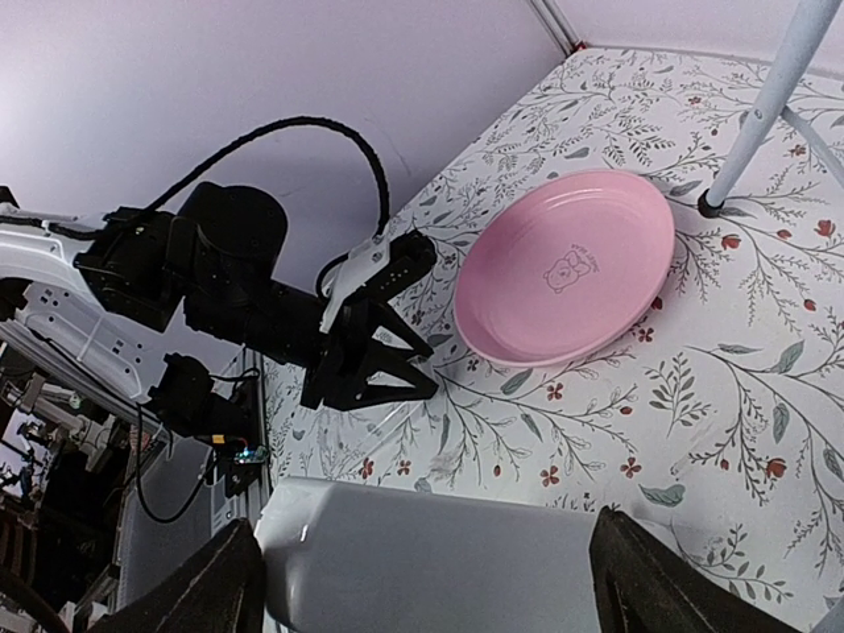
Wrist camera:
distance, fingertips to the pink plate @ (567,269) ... 305 mm
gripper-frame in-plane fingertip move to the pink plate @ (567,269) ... 119 mm right, then 32 mm down
